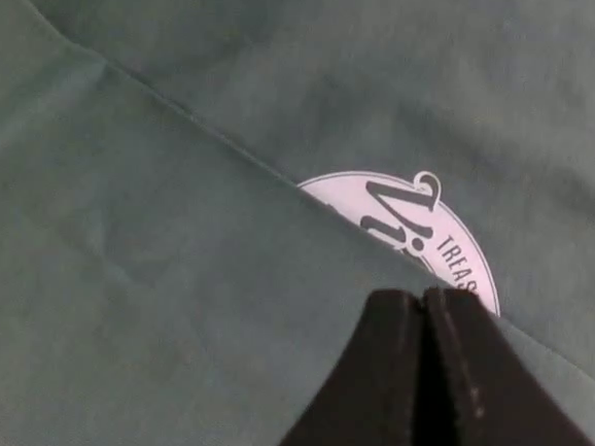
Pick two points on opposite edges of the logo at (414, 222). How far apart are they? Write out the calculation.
Physical size ≈ 2.4 cm
Edges: (397, 251), (440, 183)
Size in pixels = √((440 - 397)² + (251 - 183)²) = 80 px
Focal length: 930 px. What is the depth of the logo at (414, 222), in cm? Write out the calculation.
Depth = focal length × physical size / size in pixels = 930 × 2.4 / 80 = 27.9 cm
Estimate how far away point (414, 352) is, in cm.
9.6
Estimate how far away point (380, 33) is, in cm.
29.1
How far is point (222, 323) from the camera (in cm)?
25.2
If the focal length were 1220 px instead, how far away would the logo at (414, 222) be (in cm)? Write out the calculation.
Depth = focal length × physical size / size in pixels = 1220 × 2.4 / 80 = 36.6 cm
